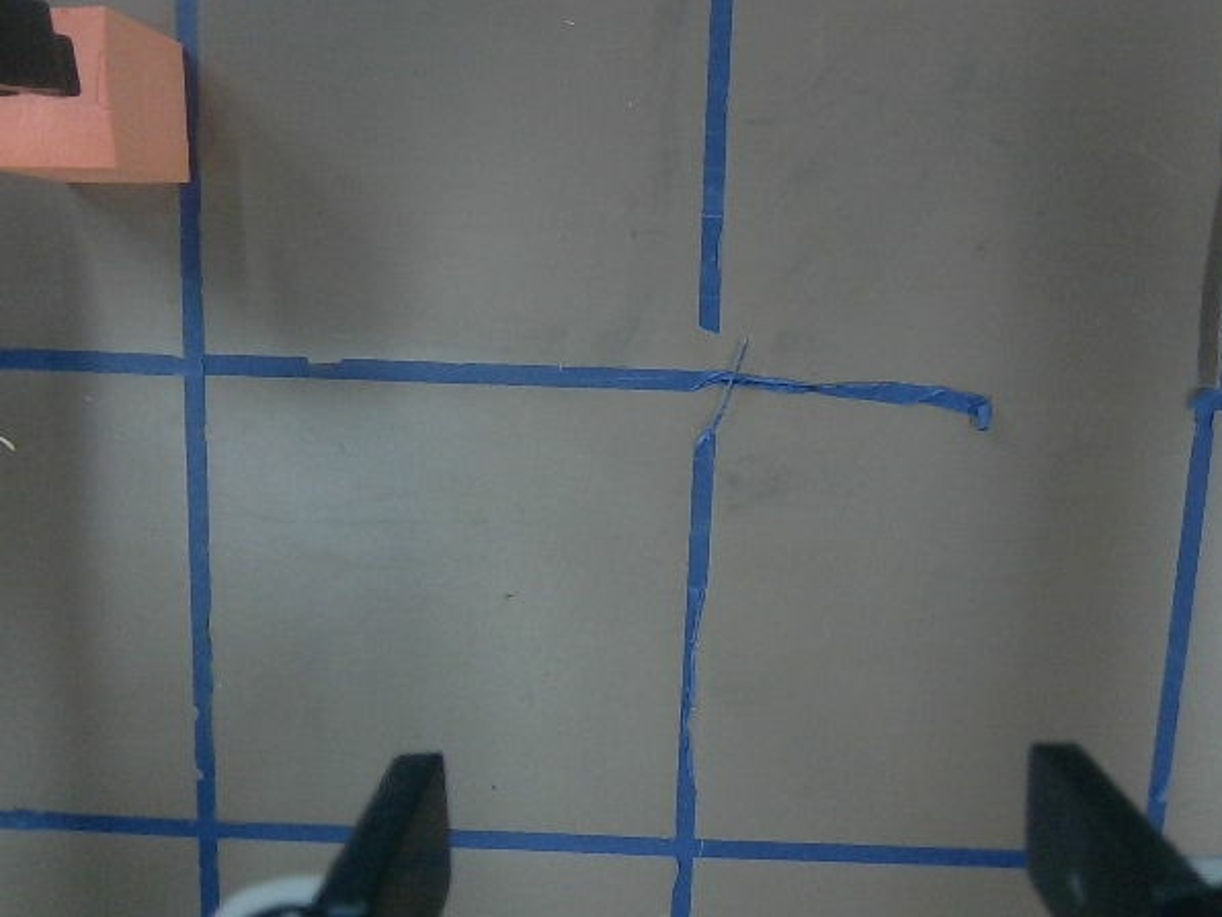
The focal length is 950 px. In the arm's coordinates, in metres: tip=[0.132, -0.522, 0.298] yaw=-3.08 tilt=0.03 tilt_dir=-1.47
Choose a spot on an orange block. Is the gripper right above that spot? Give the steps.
Orange block: at (119, 132)
Spot straight below the gripper: (692, 503)
Error right in the picture: about -0.229 m
Error up in the picture: about 0.165 m
Picture right, in the arm's axes = (cos(yaw), sin(yaw)) = (cos(-3.08), sin(-3.08)) = (-0.998, -0.062)
Picture up, in the arm's axes = (-sin(yaw), cos(yaw)) = (0.062, -0.998)
Move = error right * picture right + error up * picture up = -0.229 * (-0.998, -0.062) + 0.165 * (0.062, -0.998) = (0.239, -0.150) m
Goal = tip + move = (0.132, -0.522) + (0.239, -0.150) = (0.371, -0.672) m
Length of the move = sqrt(0.239^2 + (-0.150)^2) = 0.282 m
Lined up (within 0.02 m)? 0.282 >= 0.02, so no
